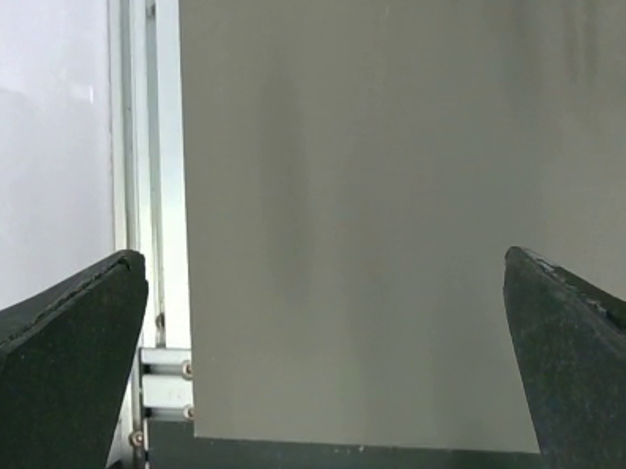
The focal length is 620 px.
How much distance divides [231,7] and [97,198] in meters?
0.174

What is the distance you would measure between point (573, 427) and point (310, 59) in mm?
305

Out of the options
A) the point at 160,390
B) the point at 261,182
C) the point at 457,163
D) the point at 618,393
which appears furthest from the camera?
the point at 160,390

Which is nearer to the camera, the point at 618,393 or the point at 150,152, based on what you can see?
the point at 618,393

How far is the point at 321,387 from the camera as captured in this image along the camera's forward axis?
0.381 metres

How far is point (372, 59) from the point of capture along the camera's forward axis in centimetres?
36.4

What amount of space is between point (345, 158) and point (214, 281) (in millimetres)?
115

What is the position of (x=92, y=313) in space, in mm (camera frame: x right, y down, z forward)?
(-41, 15, 118)

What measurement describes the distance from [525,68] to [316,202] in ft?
0.471

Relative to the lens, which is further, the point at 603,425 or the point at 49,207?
the point at 49,207

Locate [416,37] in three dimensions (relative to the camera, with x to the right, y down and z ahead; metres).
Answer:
(0.061, -0.117, 0.355)

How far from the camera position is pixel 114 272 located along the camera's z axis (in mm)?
130

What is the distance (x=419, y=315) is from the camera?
36.2cm

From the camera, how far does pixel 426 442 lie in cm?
36.4

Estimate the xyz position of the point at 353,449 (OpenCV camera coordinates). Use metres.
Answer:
(0.024, 0.130, 0.385)

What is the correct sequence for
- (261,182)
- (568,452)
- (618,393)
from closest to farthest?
(618,393)
(568,452)
(261,182)

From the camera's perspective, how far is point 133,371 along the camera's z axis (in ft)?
1.436

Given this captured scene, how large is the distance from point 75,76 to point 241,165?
0.150 meters

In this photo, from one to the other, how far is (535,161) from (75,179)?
30.7cm

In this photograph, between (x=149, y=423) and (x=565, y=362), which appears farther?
(x=149, y=423)

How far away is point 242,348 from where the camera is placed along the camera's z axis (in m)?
0.395

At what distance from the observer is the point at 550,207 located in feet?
1.112

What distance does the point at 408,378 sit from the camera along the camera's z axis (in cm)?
36.6
